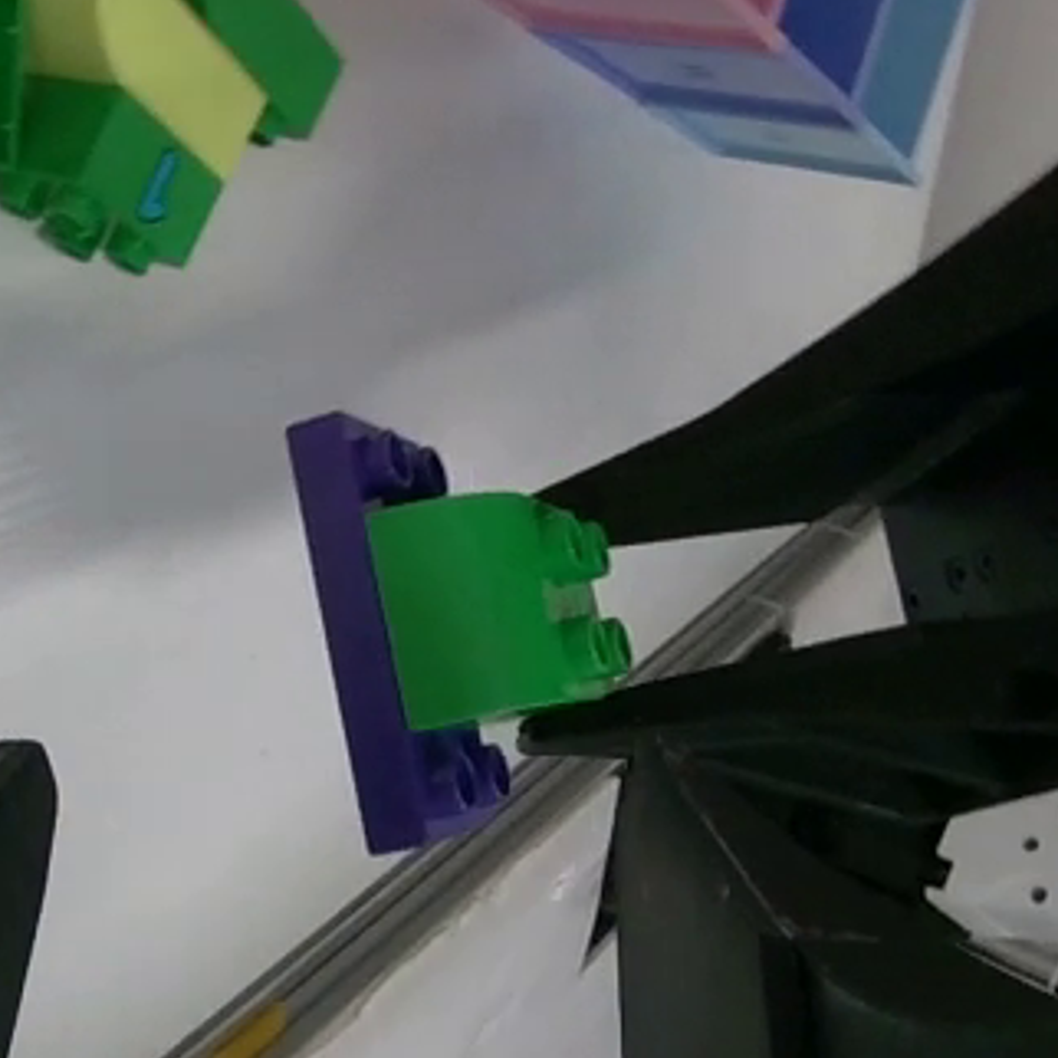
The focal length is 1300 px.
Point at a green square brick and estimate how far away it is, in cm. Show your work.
Location: (487, 576)
Opposite edges: (476, 495), (524, 710)
Span in pixels = sqrt((524 - 476)**2 + (710 - 495)**2) = 220 px
Real span ~ 3.1 cm
Depth = focal length * real span / span in pixels = 1300 * 3.1 / 220 = 18.3 cm
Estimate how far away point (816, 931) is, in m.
0.087
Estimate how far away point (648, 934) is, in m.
0.126
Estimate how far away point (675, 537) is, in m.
0.232
